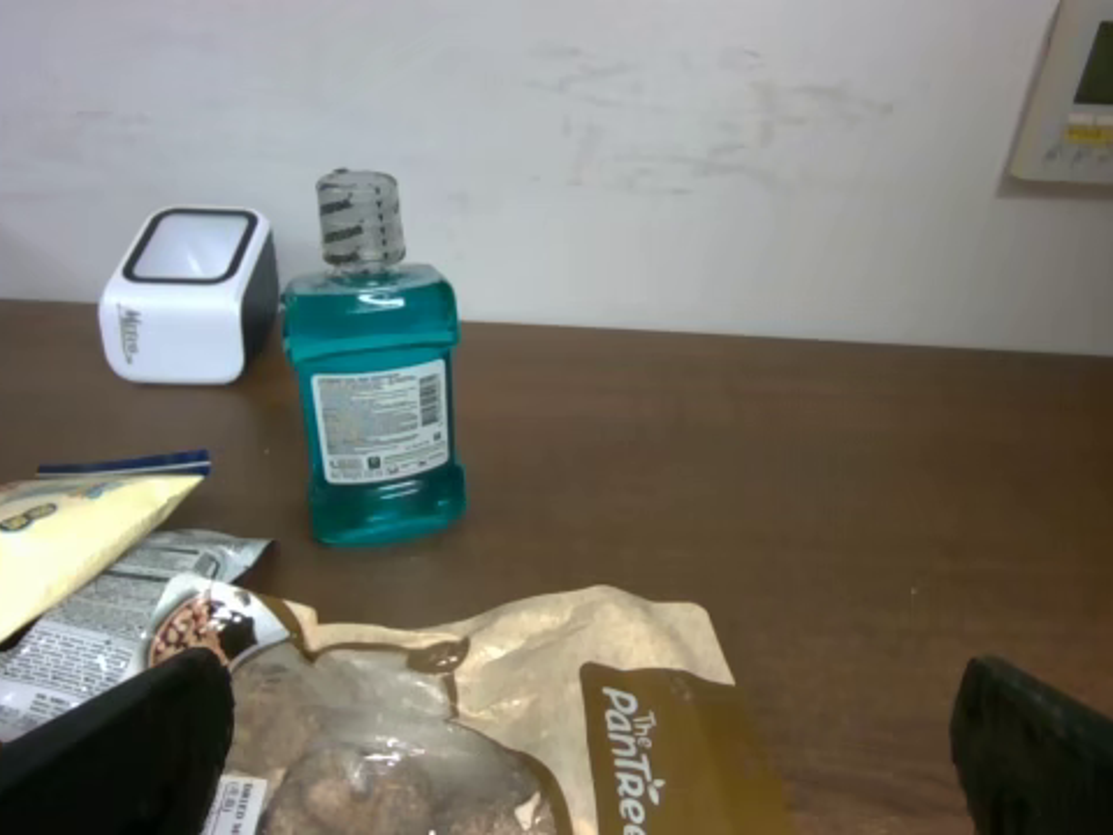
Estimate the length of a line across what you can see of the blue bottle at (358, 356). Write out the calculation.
Real size ≈ 6.8 cm
Endpoints: (294, 362), (453, 348)
Size in the image = √((453 − 294)² + (362 − 348)²) = 160 px
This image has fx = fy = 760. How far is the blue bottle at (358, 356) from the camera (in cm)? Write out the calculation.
Distance = focal length × real size ÷ size in the image = 760 × 6.8 ÷ 160 = 32.3 cm
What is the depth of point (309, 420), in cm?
33.9
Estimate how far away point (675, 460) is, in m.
0.461
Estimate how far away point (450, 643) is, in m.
0.287
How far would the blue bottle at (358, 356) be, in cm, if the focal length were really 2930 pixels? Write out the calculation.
Distance = focal length × real size ÷ size in the image = 2930 × 6.8 ÷ 160 = 124.5 cm
